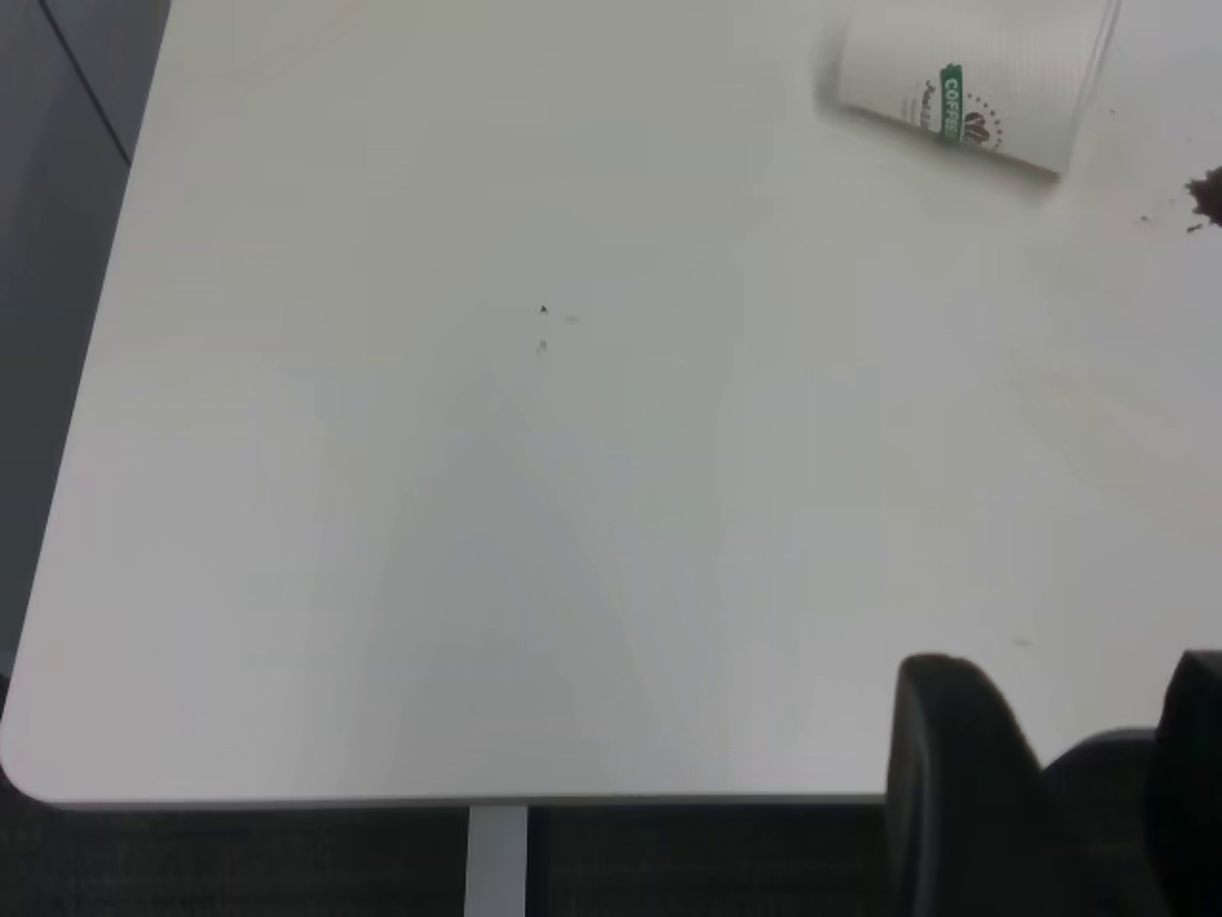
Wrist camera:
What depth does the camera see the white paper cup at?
52.3 cm
